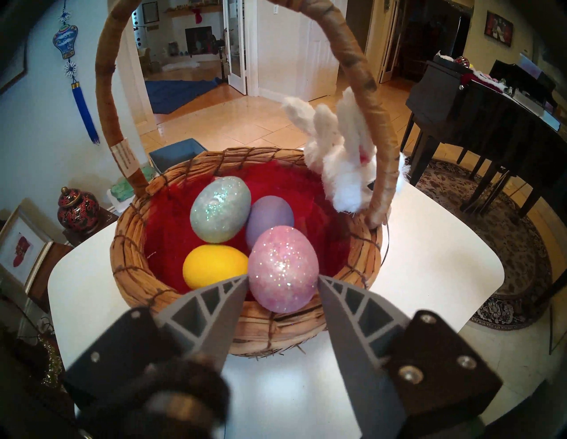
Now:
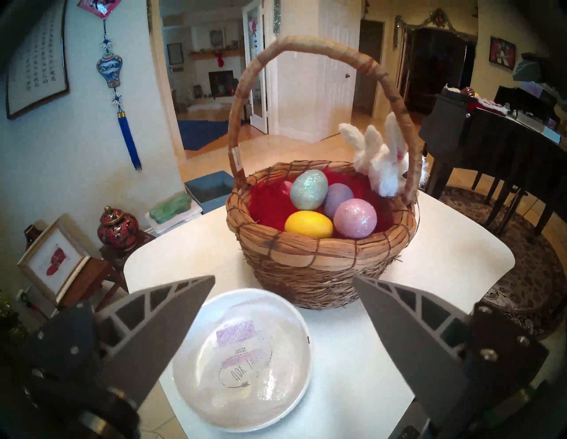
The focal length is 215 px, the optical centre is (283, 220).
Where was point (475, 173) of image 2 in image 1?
[461, 148]
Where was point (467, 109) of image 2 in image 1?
[461, 80]
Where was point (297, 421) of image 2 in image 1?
out of view
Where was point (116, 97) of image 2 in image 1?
[70, 68]
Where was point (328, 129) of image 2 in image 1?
[312, 91]
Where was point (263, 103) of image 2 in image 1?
[242, 61]
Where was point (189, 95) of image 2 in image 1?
[164, 53]
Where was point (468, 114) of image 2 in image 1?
[461, 86]
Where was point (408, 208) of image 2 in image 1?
[372, 236]
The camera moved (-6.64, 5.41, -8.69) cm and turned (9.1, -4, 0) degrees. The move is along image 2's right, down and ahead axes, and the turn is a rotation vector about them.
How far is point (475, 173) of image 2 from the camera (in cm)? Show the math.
Same point in image 1: (461, 148)
Lens distortion: too large to triangulate
Depth ≈ 241.0 cm
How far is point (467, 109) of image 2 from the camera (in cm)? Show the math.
Same point in image 1: (461, 80)
Lens distortion: too large to triangulate
Depth ≈ 86.3 cm
